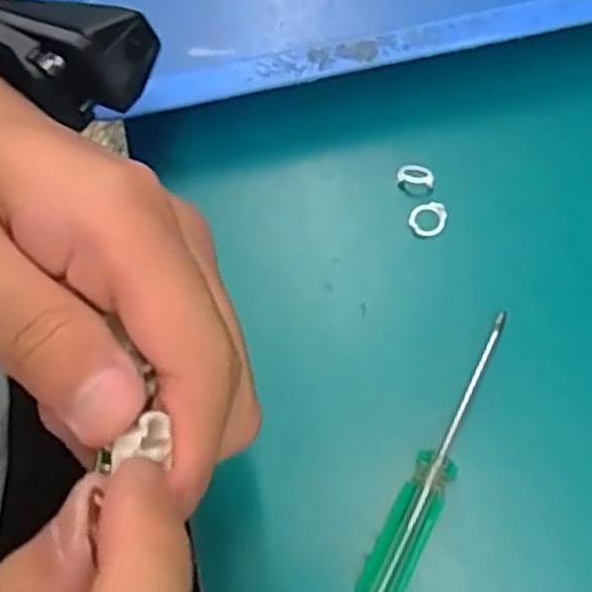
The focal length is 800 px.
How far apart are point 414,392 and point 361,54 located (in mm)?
181

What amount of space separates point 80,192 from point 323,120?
210 mm

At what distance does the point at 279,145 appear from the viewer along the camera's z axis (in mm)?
380

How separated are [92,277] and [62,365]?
0.020 meters

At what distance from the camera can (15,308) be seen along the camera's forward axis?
0.171 m

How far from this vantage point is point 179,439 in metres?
0.174

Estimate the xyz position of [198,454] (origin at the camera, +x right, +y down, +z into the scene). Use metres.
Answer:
(-0.020, 0.031, 0.173)

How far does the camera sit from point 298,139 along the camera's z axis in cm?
37.8

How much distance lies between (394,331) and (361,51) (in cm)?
15.5

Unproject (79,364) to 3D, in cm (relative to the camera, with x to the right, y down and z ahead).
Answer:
(-4.6, 1.3, 17.2)

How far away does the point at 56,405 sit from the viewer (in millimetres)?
173

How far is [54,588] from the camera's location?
0.157 m

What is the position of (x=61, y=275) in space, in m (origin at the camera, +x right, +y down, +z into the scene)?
(-0.053, -0.006, 0.181)

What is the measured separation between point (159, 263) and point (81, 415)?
3.5 cm

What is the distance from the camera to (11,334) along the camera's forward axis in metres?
0.172

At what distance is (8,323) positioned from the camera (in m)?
0.171

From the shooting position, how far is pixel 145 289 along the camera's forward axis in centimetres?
17.2
